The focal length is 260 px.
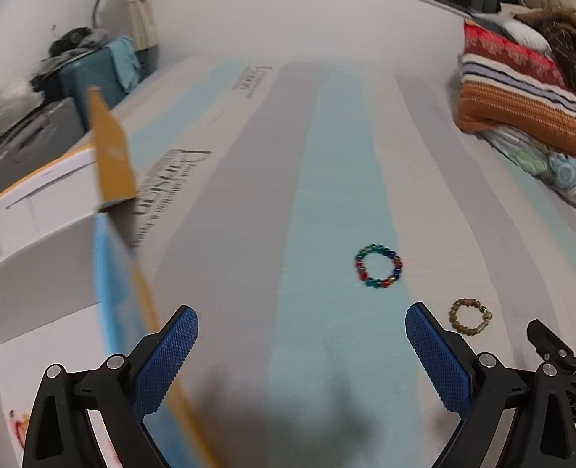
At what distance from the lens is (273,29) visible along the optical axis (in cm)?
81.4

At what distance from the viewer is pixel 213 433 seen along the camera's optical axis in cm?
17.3

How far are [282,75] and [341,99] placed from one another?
0.267 metres

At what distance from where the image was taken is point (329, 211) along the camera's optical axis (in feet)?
1.201

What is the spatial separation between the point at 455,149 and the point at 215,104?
0.673m

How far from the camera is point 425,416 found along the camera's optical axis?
177 millimetres

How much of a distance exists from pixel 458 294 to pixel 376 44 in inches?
40.16

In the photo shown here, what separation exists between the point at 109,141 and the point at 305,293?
0.285m

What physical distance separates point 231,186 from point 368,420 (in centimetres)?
36.6

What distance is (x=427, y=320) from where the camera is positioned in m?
0.086

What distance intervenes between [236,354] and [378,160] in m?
0.427

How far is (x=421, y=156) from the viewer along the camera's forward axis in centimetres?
50.7

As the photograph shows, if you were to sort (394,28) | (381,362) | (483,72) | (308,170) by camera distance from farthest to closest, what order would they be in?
(394,28), (483,72), (308,170), (381,362)

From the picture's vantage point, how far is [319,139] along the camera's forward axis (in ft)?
1.711

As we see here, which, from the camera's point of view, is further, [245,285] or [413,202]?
[413,202]

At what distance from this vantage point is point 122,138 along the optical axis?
0.317m

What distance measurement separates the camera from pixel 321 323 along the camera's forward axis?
25.1 cm

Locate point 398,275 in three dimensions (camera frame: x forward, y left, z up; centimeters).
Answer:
(29.0, -13.4, -5.0)

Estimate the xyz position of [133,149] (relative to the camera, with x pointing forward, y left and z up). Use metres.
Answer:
(0.491, 0.353, 0.192)

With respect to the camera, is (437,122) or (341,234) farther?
(437,122)

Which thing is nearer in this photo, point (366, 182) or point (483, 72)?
point (366, 182)

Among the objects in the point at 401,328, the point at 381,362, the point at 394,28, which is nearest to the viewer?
the point at 381,362

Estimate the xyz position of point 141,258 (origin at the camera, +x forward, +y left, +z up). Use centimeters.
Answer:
(29.5, 18.9, -3.0)
